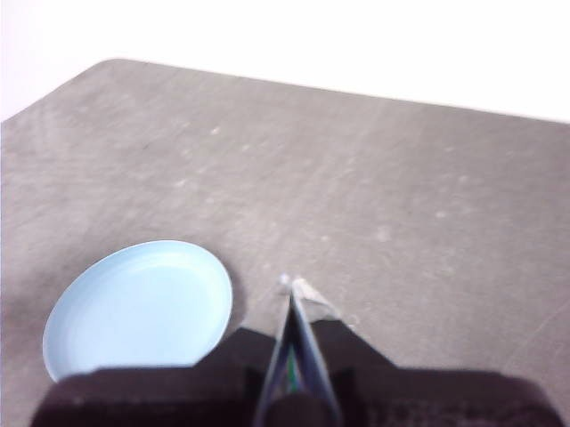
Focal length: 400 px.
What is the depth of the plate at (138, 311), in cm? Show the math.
Real size ~ 20.4 cm
Edges: (49, 317), (232, 296)
Size in the image = sqrt((232 - 49)**2 + (317 - 296)**2) = 184 px
Depth = focal length * real size / size in the image = 400 * 20.4 / 184 = 44.3 cm
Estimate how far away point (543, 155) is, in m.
0.60
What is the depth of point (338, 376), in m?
0.07
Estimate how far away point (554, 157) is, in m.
0.60
